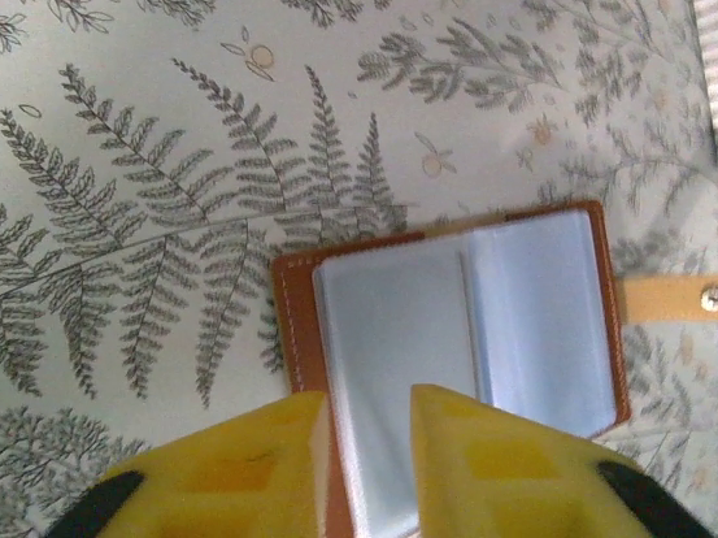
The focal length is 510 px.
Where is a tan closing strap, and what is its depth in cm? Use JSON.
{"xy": [709, 296], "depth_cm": 22.6}
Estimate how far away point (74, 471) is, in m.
0.131
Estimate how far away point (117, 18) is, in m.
0.143
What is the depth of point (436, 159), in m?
0.195
